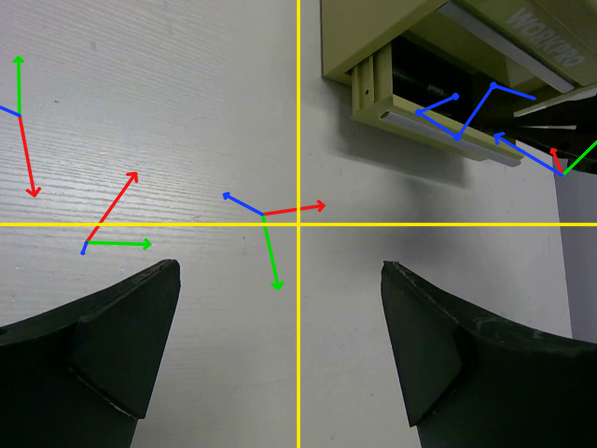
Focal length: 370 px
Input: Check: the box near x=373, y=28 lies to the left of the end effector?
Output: Nope.
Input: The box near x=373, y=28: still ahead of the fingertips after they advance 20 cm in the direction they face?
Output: Yep.
